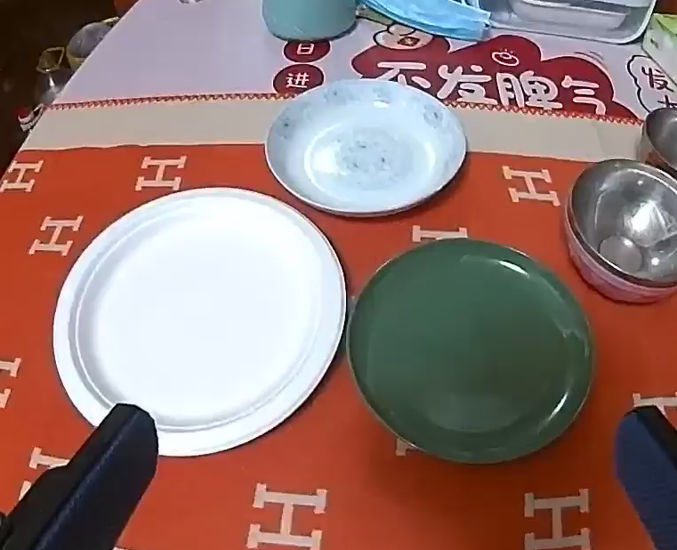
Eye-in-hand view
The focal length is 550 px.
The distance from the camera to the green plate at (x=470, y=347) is 38 centimetres.
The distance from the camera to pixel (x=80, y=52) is 144 centimetres.
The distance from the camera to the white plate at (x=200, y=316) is 40 centimetres.
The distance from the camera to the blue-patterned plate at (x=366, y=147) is 50 centimetres.
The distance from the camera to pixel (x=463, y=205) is 46 centimetres.
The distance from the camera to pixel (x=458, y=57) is 60 centimetres.
